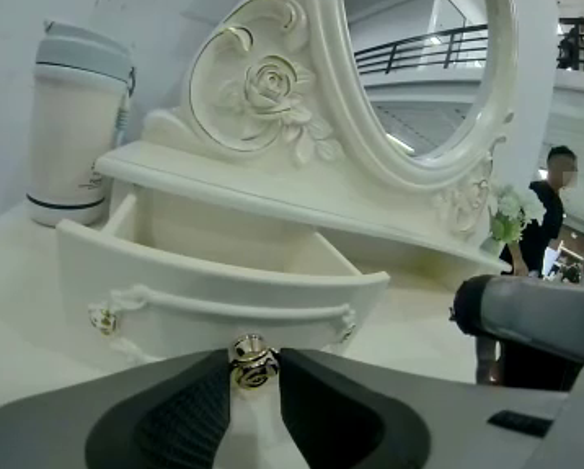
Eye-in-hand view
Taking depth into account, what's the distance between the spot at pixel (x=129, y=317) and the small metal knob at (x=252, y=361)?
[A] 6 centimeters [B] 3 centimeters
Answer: [A]
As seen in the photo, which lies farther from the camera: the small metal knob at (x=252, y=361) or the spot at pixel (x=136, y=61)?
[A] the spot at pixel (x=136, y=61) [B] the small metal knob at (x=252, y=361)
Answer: [A]
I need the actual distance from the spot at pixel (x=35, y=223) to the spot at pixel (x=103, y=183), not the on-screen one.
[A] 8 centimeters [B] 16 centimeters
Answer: [A]
